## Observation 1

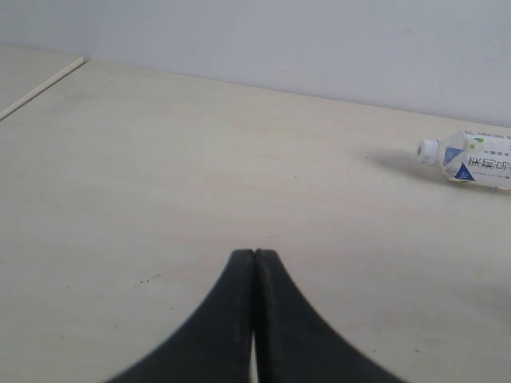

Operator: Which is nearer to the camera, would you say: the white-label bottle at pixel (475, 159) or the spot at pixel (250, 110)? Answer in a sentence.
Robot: The white-label bottle at pixel (475, 159) is the nearer one.
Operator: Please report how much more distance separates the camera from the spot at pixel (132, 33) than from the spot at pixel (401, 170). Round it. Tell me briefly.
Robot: Estimated 0.15 metres.
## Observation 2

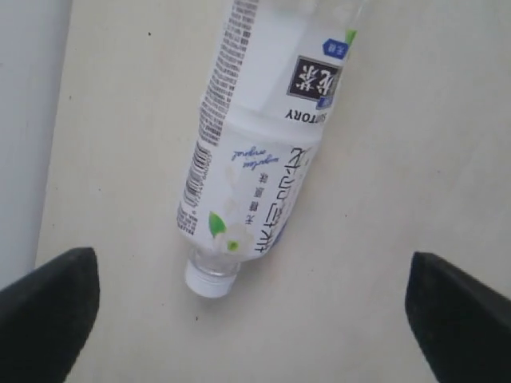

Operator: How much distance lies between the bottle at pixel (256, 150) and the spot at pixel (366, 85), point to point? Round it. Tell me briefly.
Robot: About 0.07 metres, straight-line.
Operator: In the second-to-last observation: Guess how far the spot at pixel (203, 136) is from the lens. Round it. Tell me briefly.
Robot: Roughly 0.52 metres from the viewpoint.
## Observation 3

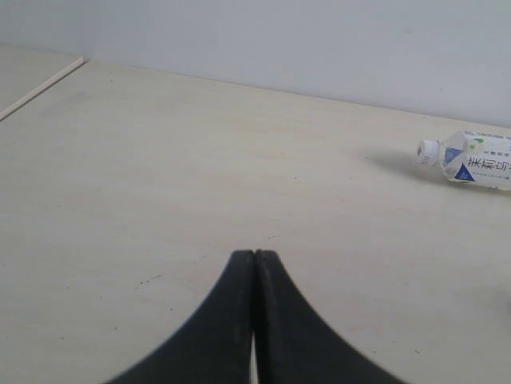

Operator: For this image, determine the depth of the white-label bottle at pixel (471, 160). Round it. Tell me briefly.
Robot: Maybe 0.46 metres.
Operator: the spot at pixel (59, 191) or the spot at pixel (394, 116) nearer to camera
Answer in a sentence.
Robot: The nearer one is the spot at pixel (59, 191).
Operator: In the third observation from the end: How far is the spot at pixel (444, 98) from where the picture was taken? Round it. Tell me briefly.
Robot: 0.65 metres.
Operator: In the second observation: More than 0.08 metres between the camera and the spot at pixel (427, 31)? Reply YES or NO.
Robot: YES
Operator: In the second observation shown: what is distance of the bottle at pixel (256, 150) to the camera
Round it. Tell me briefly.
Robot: 0.17 metres, roughly.
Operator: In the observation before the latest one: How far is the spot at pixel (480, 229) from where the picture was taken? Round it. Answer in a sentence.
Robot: I'd estimate 0.19 metres.
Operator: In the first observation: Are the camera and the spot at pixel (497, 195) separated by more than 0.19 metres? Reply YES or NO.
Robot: YES
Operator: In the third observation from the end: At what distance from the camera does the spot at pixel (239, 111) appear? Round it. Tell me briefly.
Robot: Around 0.59 metres.
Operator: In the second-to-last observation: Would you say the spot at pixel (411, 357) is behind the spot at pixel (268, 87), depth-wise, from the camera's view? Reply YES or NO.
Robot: YES
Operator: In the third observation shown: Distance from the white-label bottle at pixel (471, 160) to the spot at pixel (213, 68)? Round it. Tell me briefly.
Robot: approx 0.42 metres
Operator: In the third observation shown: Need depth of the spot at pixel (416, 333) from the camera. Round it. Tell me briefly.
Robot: About 0.31 metres from the camera.
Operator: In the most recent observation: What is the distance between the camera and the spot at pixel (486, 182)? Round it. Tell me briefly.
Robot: Maybe 0.47 metres.
